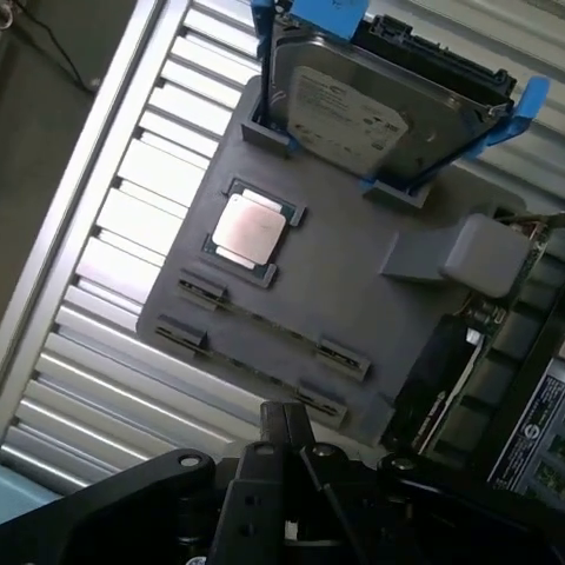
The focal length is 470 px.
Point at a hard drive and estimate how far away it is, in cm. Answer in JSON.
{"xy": [384, 102], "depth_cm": 20.6}
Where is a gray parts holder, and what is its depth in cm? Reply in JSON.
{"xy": [308, 326], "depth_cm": 33.4}
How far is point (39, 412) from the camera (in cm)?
36.0
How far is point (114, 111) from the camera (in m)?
0.347
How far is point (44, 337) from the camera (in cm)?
35.8
